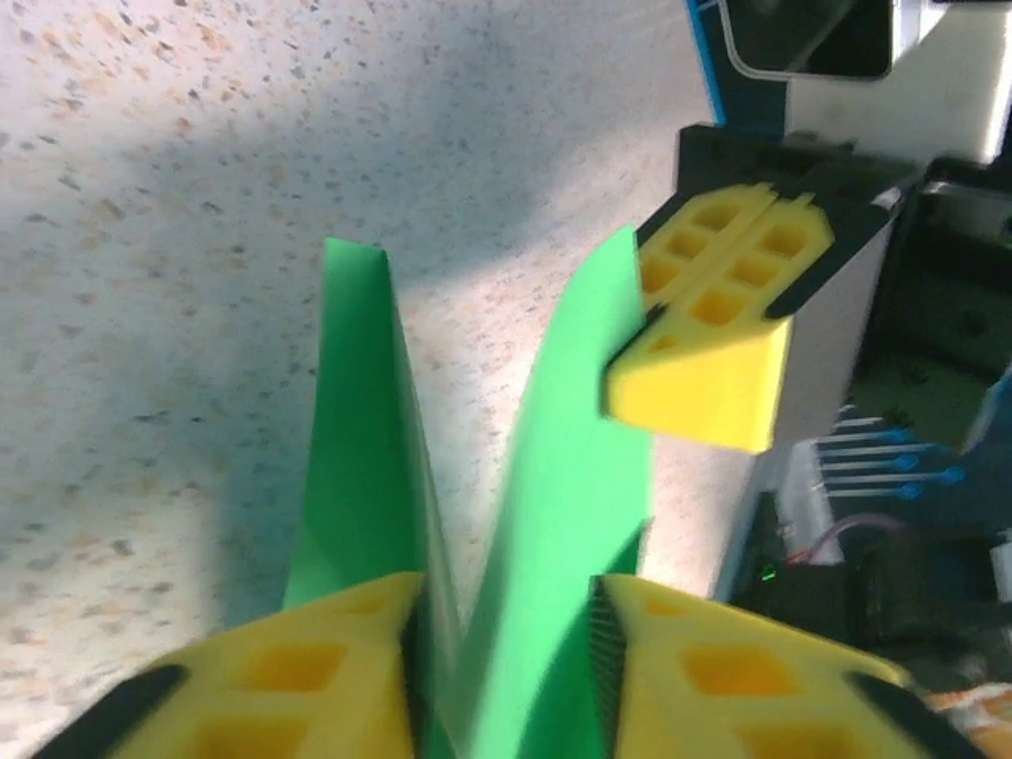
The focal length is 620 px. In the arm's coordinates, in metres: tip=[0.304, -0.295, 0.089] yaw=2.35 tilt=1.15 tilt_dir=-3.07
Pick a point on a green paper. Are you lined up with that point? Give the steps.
Green paper: at (574, 497)
Spot straight below the gripper: (230, 588)
Offset right in the picture ~ 0.036 m
Offset up in the picture ~ 0.019 m
Picture right, in the arm's axes = (cos(yaw), sin(yaw)) = (cos(2.35), sin(2.35)) = (-0.703, 0.711)
Picture up, in the arm's axes = (-sin(yaw), cos(yaw)) = (-0.711, -0.703)
Move = offset right * picture right + offset up * picture up = 0.036 * (-0.703, 0.711) + 0.019 * (-0.711, -0.703) = (-0.039, 0.012) m
Goal = tip + move = (0.304, -0.295) + (-0.039, 0.012) = (0.265, -0.283) m
Length of the move = sqrt((-0.039)**2 + 0.012**2) = 0.041 m
Lined up (within 0.02 m)? 0.041 >= 0.02, so no
